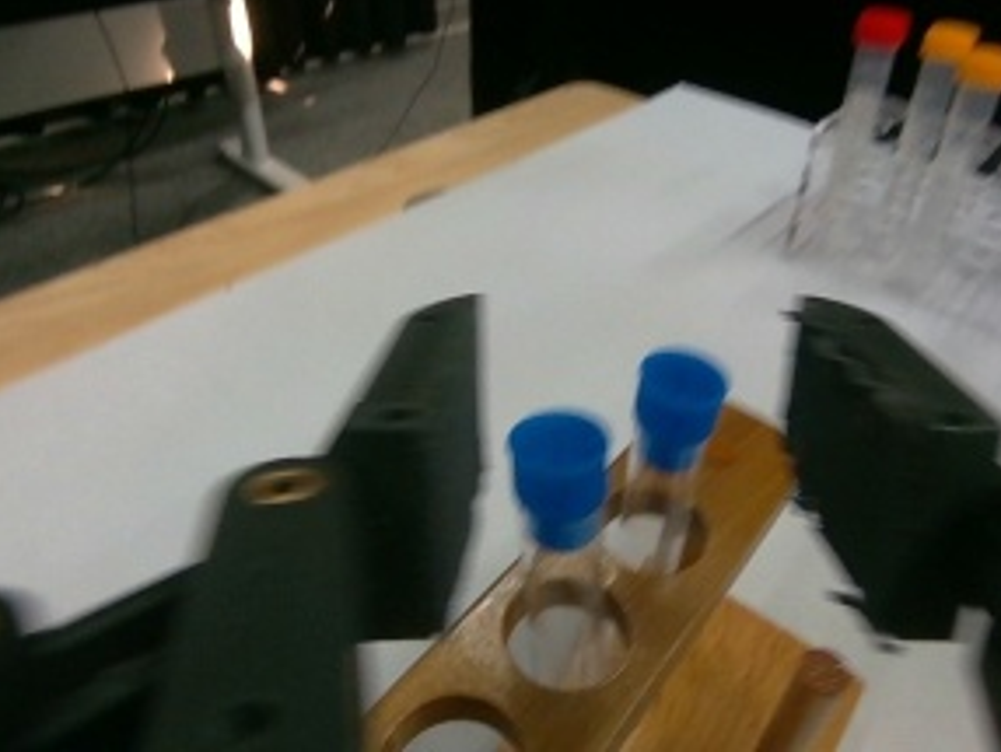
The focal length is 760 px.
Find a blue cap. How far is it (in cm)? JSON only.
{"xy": [684, 382], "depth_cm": 13.7}
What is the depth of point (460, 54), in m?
2.50
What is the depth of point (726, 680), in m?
0.20
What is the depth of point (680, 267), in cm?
39.8
